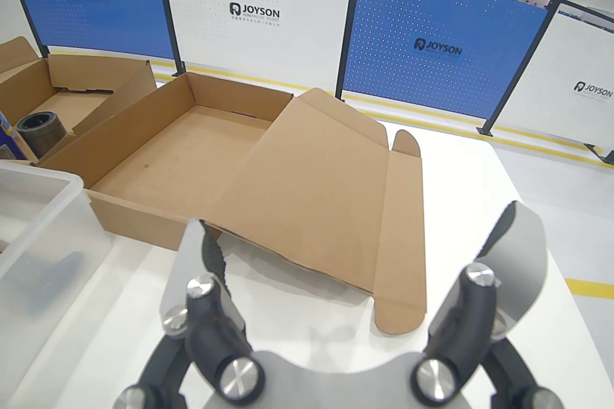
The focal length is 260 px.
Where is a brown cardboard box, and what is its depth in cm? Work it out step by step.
Location: (303, 177)
Endpoints: (107, 120), (424, 237)
Apparent span = √((424 - 107)² + (237 - 120)²) = 338 px
Real span ≈ 48.4 cm
Distance from the camera = focal length · real span / apparent span = 260 · 48.4 / 338 = 37.2 cm
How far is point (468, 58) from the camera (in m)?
2.087
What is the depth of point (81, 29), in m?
2.107
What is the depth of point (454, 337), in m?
0.067
